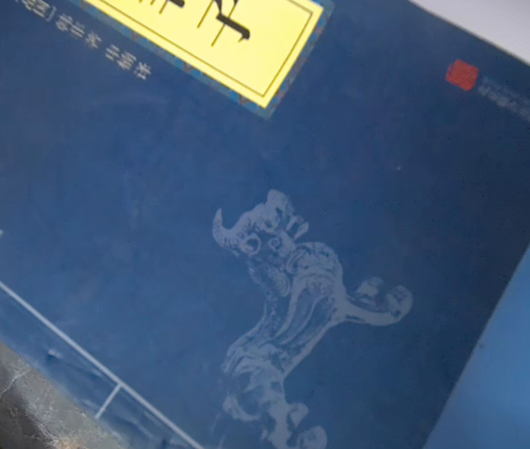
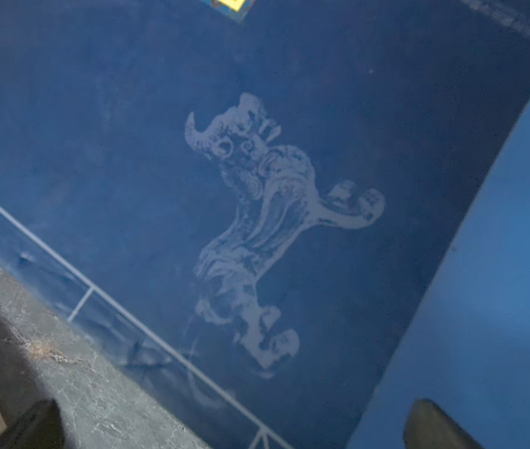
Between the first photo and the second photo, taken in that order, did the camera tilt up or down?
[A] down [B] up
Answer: A
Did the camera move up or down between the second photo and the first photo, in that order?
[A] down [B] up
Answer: B
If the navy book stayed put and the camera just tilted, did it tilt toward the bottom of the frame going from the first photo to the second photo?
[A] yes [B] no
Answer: A
